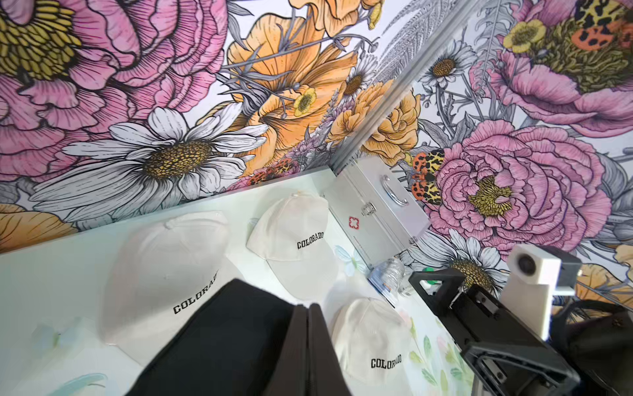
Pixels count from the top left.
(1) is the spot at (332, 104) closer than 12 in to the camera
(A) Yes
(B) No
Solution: B
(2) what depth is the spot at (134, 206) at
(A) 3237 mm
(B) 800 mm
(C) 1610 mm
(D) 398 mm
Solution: D
